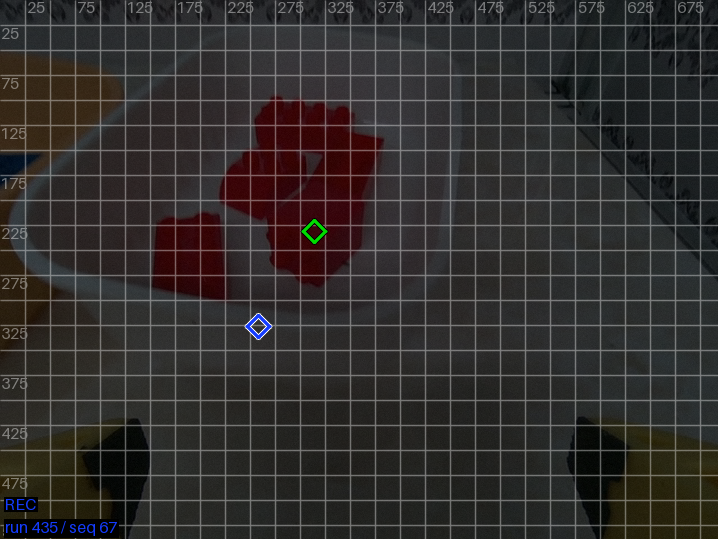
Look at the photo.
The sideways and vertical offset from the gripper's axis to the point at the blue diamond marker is three centimetres to the left and zero centimetres up.
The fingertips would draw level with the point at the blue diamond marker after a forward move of four centimetres.
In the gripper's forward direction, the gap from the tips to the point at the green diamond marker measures thirteen centimetres.
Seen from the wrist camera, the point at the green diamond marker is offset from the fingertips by two centimetres to the left.
